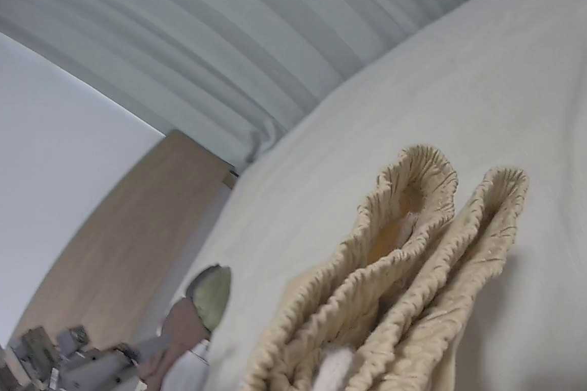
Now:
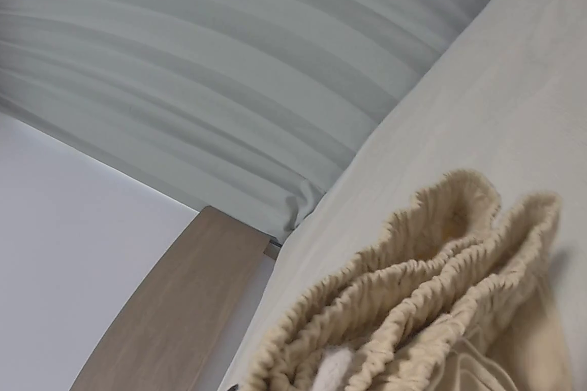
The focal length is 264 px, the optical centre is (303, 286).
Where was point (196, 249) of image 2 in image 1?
[161, 168]
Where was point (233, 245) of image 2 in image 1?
[195, 168]
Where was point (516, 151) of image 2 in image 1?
[416, 112]
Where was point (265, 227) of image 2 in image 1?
[227, 156]
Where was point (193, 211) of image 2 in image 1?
[160, 133]
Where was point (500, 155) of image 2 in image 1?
[409, 113]
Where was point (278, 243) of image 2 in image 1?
[236, 173]
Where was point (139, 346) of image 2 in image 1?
[104, 251]
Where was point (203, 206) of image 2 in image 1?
[170, 129]
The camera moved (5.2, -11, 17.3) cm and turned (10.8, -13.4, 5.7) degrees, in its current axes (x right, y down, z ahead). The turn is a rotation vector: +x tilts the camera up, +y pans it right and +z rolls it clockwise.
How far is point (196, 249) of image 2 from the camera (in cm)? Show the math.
Same point in image 1: (161, 168)
Lens distortion: too large to triangulate
Estimated depth ~ 115.9 cm
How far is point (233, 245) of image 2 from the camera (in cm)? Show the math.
Same point in image 1: (195, 168)
Lens distortion: too large to triangulate
Estimated depth ~ 125.3 cm
